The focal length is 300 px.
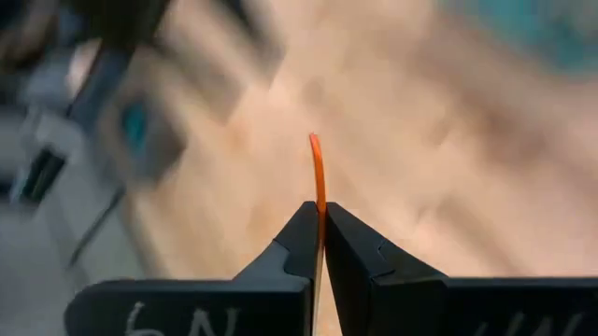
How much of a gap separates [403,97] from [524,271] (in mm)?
206

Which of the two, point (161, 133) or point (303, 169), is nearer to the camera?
point (303, 169)

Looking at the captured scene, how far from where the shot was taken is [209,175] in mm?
466

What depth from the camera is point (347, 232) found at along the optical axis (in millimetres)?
81

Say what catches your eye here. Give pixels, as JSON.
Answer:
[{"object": "thin red-orange-handled utensil", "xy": [318, 173]}]

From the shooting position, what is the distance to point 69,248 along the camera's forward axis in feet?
2.061

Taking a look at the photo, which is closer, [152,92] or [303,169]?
[303,169]

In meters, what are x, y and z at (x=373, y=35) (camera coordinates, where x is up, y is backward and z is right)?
(0.161, -0.369, 0.092)

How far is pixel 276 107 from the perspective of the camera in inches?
16.68

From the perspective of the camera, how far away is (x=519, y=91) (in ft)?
0.958

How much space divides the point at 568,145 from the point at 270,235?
0.328 m

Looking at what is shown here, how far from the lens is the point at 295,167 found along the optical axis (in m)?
0.398

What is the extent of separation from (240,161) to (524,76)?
1.135 feet

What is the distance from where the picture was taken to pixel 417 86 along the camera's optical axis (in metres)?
0.338

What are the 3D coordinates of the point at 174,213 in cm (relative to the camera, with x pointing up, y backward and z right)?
(-7.4, -49.3, -19.9)

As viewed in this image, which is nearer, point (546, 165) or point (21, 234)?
point (546, 165)

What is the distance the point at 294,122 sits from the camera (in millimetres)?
407
